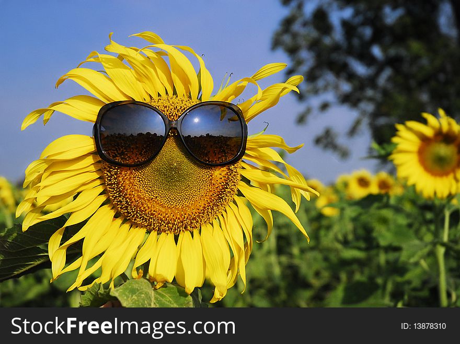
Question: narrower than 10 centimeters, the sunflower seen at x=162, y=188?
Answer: No.

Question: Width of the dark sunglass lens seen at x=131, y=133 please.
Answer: 6.1 centimeters.

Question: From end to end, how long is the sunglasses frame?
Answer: 14.3 centimeters.

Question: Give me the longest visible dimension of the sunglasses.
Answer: 14.3 centimeters.

